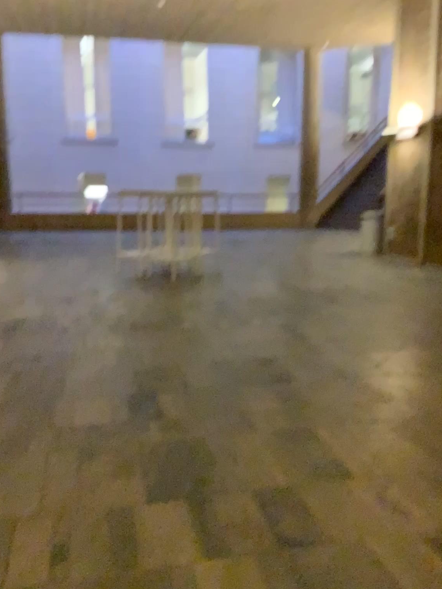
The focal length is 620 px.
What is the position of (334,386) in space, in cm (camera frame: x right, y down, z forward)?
(77, 63, 419)

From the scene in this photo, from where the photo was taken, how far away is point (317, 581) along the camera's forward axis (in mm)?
2126

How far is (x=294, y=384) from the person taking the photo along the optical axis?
14.0 ft

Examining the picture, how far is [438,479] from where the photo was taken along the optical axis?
114 inches

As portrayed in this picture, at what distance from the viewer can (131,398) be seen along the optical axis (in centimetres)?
398

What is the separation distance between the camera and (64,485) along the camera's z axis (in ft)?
9.30

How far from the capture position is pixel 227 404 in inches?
153

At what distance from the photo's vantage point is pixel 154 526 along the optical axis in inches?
97.9

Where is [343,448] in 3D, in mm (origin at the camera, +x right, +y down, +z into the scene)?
(640, 804, 3243)

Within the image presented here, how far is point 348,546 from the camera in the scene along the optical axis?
2.33 m

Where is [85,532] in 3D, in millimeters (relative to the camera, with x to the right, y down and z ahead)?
(-534, 934, 2449)

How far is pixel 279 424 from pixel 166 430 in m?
0.64

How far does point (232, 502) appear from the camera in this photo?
105 inches
